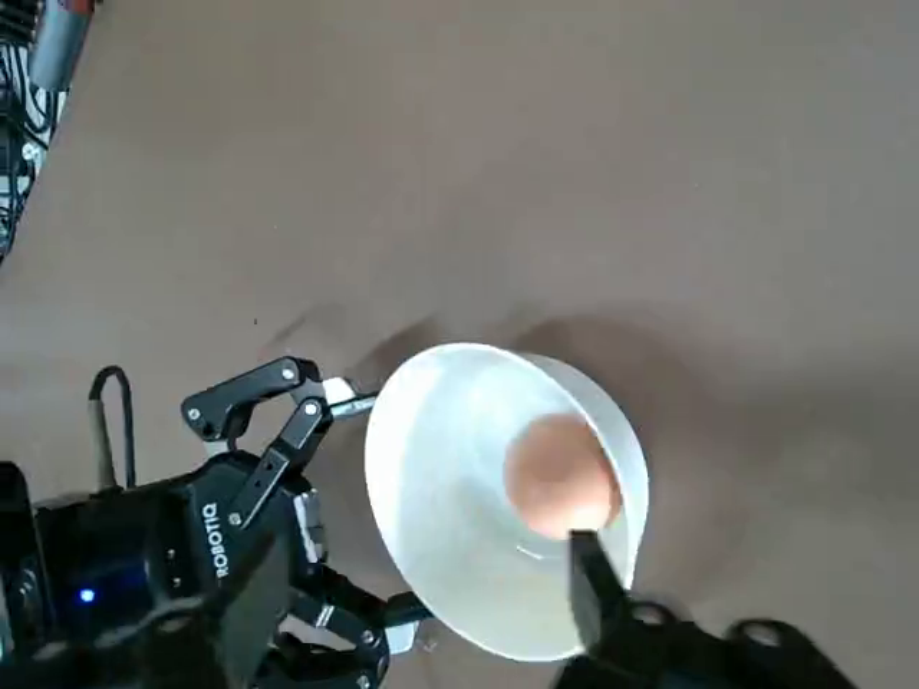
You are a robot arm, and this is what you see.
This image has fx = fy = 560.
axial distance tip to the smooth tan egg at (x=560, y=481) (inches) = 2.1
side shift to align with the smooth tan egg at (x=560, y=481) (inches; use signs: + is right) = 1.8
